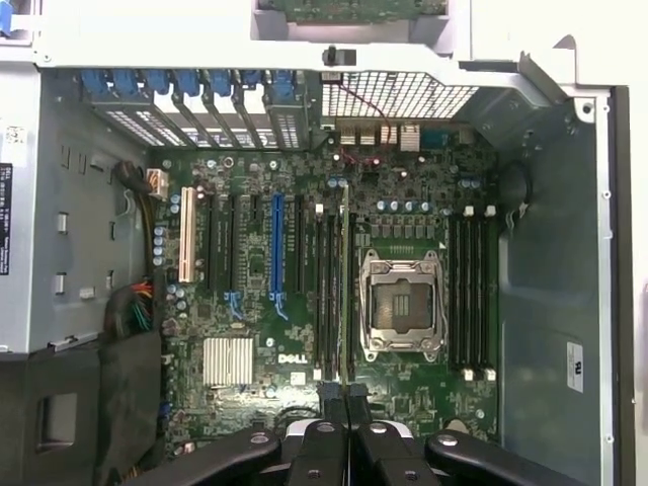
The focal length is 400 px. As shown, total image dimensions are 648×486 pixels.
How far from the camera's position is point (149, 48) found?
22.5cm

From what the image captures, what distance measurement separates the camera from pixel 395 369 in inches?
14.52

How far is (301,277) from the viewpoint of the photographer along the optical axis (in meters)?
0.367

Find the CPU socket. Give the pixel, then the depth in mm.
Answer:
(404, 305), 369 mm

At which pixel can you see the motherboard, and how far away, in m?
(254,305), 0.370 m

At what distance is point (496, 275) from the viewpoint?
0.373 meters

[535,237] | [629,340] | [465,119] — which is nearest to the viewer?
[629,340]

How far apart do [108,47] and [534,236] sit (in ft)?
1.058

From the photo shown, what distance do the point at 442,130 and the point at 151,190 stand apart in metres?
0.262

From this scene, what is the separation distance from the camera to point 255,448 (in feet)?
0.305

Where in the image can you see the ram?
(344,294)

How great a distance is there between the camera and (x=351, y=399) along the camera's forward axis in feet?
0.441

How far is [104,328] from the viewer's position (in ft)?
0.981

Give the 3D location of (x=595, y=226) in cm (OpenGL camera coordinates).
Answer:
(15.9, 1.3, -23.0)

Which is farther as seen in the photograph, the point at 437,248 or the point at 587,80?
the point at 437,248

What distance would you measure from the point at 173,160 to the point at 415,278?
252mm

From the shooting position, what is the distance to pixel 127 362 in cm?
28.5

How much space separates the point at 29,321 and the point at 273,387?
20.5 centimetres

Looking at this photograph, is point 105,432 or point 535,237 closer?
point 105,432

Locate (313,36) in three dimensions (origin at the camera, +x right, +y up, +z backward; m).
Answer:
(-0.010, 0.210, -0.394)
